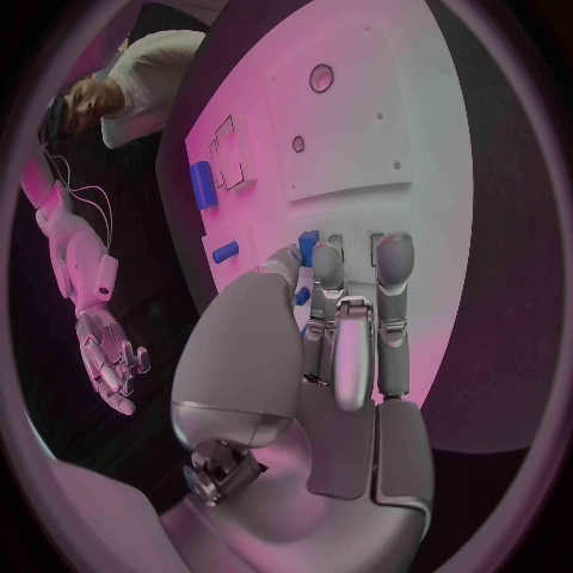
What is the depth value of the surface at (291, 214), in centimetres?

Somewhere near 16 centimetres.

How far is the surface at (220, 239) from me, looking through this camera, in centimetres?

About 24 centimetres from the camera.

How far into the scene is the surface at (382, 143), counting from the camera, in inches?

Close to 3 inches.

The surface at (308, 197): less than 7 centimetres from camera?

No

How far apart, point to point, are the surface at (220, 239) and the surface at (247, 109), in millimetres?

roughly 154 millimetres

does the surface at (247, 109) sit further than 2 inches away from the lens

Yes

